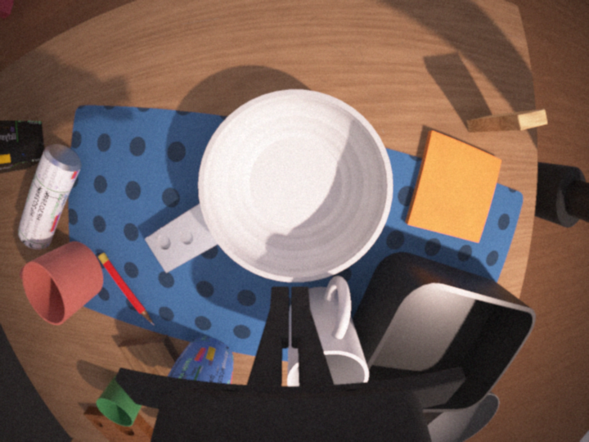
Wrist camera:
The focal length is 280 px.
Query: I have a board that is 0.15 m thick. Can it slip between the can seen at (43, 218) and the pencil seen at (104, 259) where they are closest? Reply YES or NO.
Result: NO
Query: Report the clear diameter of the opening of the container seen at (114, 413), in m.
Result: 0.06 m
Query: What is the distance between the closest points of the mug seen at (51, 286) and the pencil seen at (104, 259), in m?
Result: 0.01 m
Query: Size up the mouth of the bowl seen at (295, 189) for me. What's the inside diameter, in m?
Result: 0.16 m
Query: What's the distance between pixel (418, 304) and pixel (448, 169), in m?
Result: 0.16 m
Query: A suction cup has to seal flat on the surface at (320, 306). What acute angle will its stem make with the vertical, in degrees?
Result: 90°
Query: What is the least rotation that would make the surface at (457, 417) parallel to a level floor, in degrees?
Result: 48°
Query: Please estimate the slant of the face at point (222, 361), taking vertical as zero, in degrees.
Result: 5°
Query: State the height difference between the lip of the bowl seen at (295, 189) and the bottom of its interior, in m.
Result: 0.05 m
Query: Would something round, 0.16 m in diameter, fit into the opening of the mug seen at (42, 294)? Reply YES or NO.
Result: NO
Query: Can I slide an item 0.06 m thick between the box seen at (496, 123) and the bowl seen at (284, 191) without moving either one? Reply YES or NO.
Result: YES
